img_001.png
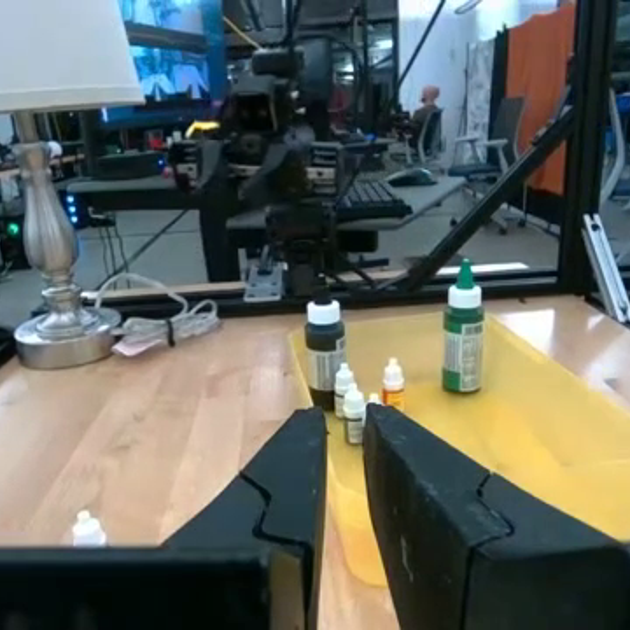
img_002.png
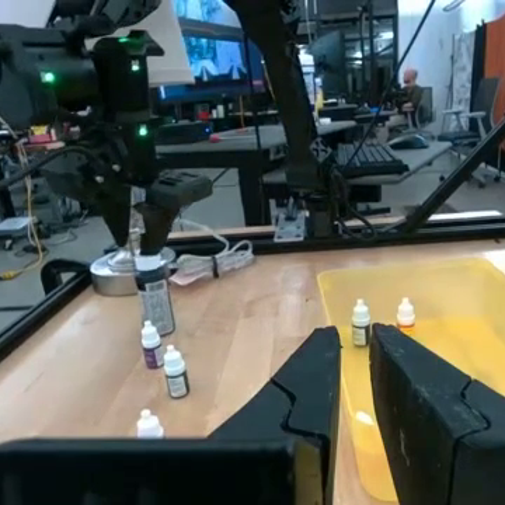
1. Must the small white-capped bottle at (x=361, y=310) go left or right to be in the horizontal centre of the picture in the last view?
Left.
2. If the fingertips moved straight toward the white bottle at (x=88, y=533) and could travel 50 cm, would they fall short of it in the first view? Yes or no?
No.
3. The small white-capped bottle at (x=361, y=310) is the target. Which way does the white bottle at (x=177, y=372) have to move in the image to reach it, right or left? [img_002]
Right.
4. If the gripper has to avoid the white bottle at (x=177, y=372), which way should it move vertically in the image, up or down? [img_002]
Up.
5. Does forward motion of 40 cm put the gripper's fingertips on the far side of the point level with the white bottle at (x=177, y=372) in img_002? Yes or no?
Yes.
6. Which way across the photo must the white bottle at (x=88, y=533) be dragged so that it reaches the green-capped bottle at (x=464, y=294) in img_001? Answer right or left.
Right.
